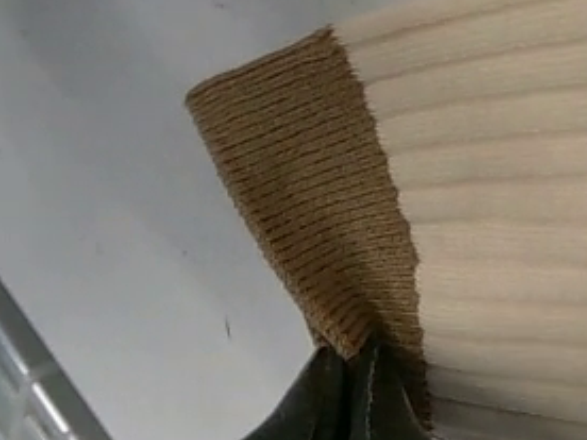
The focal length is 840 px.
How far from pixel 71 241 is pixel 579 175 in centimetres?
15.6

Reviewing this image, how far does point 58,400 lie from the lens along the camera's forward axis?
26.2 centimetres

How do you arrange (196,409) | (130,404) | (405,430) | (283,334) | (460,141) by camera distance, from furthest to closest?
(130,404) → (196,409) → (283,334) → (460,141) → (405,430)

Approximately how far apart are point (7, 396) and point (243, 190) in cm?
17.6

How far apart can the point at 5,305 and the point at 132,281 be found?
8.0 centimetres

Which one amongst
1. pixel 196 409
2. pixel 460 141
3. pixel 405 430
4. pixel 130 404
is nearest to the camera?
pixel 405 430

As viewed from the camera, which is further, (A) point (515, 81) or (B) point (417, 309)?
(B) point (417, 309)

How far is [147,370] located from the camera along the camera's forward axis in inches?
8.68

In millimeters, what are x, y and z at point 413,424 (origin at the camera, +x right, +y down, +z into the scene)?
(15, 26, 104)

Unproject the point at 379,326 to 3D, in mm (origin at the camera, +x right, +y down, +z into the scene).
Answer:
(15, 18, 141)

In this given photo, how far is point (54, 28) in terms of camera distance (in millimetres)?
210

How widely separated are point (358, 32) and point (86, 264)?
0.125 metres

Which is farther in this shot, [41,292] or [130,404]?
[41,292]

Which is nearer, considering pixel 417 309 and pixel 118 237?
pixel 417 309

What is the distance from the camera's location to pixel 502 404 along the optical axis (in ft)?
0.425

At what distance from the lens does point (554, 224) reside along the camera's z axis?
0.117 meters

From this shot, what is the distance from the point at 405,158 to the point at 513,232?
0.021 m

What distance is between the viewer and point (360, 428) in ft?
0.333

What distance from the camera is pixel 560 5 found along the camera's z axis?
0.358 feet

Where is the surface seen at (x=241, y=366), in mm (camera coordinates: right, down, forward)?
(-12, 33, 190)

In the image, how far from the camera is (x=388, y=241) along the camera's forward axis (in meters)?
0.137

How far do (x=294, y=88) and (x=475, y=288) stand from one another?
0.044 metres

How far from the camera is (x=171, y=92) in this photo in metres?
0.183
